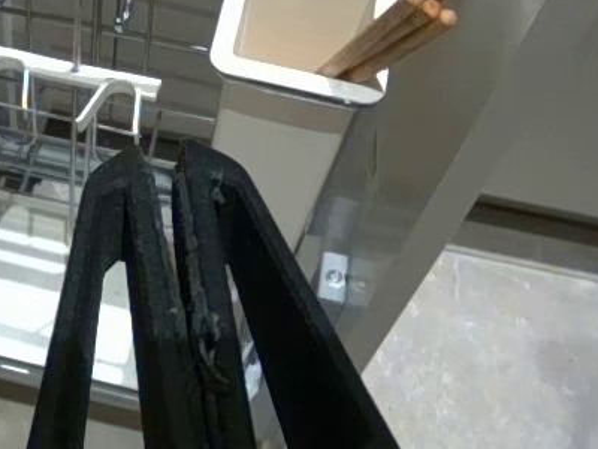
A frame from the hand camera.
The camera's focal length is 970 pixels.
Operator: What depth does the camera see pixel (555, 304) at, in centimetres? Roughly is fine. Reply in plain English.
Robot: The z-distance from the camera to pixel (555, 304) is 108cm.
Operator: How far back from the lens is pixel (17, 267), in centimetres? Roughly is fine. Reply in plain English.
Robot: In camera coordinates, pixel (17, 267) has a depth of 80cm.
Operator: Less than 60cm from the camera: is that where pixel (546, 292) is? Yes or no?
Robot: no
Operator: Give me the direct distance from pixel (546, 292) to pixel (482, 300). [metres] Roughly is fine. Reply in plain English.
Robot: In the real scene, pixel (546, 292) and pixel (482, 300) are separated by 0.07m, point to point.
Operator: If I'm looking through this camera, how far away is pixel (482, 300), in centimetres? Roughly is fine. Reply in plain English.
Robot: Relative to the camera, pixel (482, 300) sits at a depth of 106cm.
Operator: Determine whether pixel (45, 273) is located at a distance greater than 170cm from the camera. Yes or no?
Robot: no
